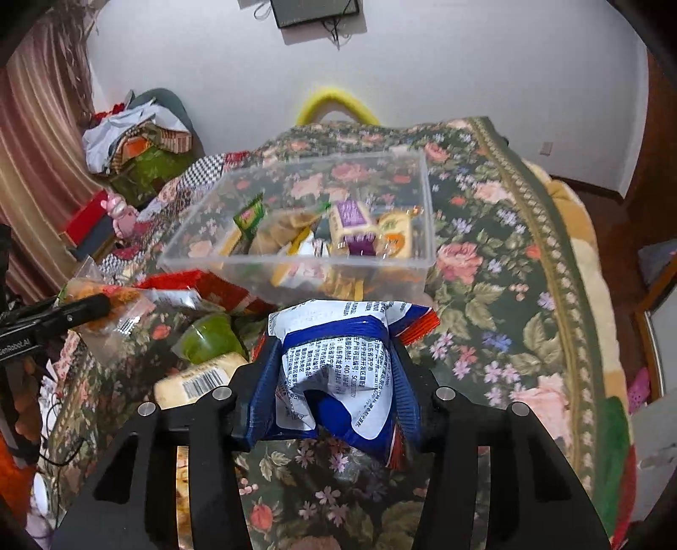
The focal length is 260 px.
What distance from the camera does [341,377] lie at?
96 mm

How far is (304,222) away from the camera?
0.254 m

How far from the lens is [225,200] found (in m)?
0.319

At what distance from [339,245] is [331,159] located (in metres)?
0.123

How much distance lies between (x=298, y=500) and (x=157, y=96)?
194.9 centimetres

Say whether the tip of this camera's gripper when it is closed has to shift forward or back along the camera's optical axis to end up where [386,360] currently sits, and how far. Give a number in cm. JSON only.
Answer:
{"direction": "back", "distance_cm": 2.9}

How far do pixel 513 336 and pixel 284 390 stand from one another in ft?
0.593

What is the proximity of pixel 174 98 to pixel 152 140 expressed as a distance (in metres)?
0.322

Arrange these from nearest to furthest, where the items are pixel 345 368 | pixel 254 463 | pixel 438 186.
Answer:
pixel 345 368, pixel 254 463, pixel 438 186

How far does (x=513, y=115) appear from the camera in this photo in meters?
0.954

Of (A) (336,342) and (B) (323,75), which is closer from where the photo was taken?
(A) (336,342)

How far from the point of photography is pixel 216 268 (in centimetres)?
21.3

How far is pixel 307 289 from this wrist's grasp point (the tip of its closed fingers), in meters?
0.092

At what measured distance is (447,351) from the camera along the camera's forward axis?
0.591 feet

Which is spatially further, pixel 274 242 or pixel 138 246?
pixel 138 246

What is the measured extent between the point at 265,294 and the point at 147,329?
0.199 metres

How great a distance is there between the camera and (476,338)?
18.0cm

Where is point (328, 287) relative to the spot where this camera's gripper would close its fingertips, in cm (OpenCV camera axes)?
(-0.4, -3.1, 7.6)

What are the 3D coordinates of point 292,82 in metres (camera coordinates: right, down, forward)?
(-0.208, -1.055, 1.094)

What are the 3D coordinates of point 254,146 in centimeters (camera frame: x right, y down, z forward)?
(-48.0, -83.4, 143.0)

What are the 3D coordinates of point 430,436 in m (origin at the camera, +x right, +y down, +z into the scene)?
(0.028, 0.044, 0.061)

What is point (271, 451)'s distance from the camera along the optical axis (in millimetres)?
155

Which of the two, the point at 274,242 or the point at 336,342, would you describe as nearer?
the point at 336,342

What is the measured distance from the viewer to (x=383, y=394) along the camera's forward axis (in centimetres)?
9.5

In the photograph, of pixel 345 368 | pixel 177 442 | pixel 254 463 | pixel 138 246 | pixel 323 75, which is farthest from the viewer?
pixel 323 75

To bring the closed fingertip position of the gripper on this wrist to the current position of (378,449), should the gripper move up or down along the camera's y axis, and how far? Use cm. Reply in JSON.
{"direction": "down", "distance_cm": 3.2}

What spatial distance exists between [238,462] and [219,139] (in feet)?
5.765
